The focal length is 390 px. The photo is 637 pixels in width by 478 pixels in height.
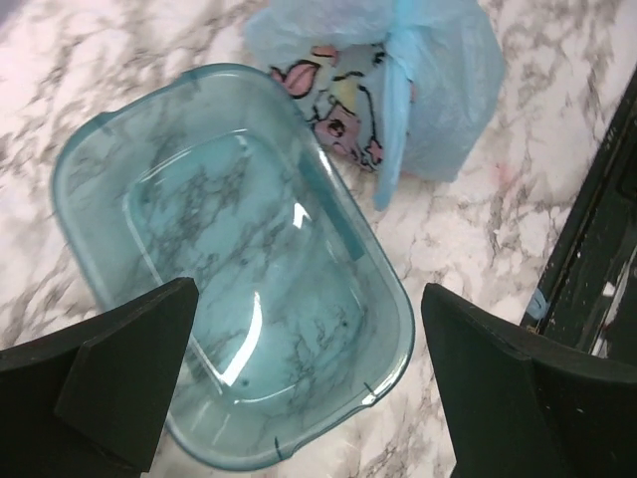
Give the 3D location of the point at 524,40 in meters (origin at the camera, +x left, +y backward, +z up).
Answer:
(-0.265, -0.504, 0.266)

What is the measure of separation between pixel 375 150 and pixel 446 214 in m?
0.13

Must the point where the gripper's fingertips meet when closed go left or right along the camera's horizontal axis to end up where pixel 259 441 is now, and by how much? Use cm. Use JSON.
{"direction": "left", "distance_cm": 5.3}

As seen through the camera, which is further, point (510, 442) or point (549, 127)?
point (549, 127)

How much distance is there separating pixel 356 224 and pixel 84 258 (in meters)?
0.26

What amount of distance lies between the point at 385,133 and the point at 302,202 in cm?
15.0

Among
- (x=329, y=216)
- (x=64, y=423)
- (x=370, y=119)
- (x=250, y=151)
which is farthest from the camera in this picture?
(x=250, y=151)

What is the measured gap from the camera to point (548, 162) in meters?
0.49

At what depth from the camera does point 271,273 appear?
17.59 inches

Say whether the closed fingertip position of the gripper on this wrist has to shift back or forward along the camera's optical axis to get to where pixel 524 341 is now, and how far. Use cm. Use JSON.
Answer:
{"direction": "back", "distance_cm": 6.2}

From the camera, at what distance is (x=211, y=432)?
0.42 meters

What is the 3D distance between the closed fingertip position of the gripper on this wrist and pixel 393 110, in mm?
246

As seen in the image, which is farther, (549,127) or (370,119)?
(549,127)

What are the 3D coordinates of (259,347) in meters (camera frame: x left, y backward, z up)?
(0.069, -0.436, -0.116)

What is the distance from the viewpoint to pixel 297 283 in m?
0.45

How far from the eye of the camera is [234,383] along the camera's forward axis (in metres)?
0.43

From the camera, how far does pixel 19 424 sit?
0.210 ft

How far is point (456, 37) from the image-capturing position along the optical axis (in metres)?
0.34

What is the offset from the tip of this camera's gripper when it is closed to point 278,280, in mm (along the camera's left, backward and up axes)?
(43, -297, -23)

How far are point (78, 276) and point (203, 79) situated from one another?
258 mm

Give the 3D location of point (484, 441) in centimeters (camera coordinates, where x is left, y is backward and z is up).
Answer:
(-3.8, -9.1, -4.7)

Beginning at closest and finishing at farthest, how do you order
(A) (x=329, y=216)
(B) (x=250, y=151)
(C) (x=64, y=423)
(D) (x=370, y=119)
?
(C) (x=64, y=423), (D) (x=370, y=119), (A) (x=329, y=216), (B) (x=250, y=151)

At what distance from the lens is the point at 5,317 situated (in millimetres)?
423

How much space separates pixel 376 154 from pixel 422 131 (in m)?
0.06

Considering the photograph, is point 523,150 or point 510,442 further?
point 523,150

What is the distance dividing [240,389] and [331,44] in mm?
370

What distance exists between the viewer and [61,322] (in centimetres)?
42.6
